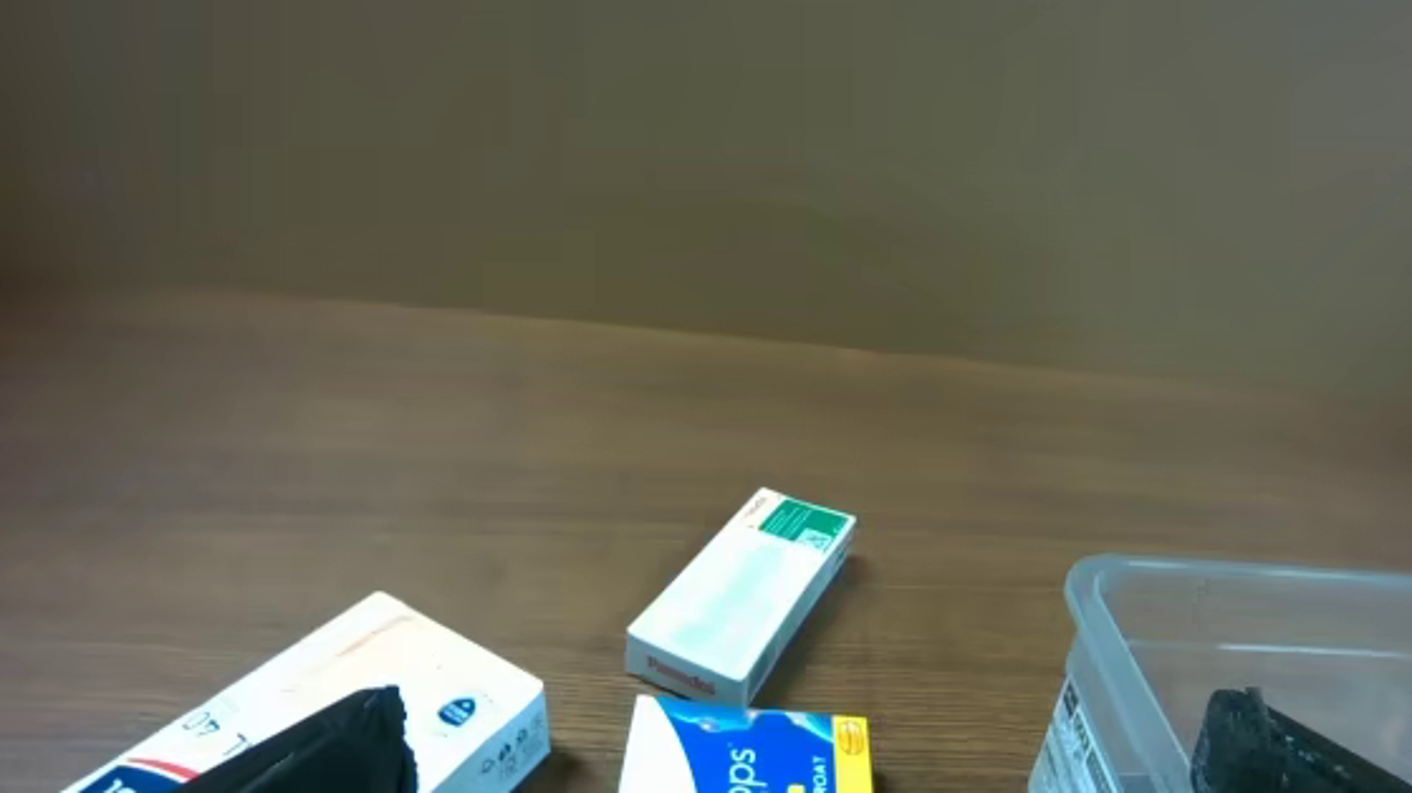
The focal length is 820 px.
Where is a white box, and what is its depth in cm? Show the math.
Location: (713, 630)
Endpoints: (692, 561), (795, 630)
Size in pixels = sqrt((795 - 692)**2 + (630 - 561)**2) = 124 px
Physical size ~ 5.1 cm
Distance from the camera = focal length * physical size / size in pixels = 820 * 5.1 / 124 = 33.7 cm
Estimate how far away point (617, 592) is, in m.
0.358
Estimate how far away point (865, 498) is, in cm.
44.9
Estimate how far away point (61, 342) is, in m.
0.483
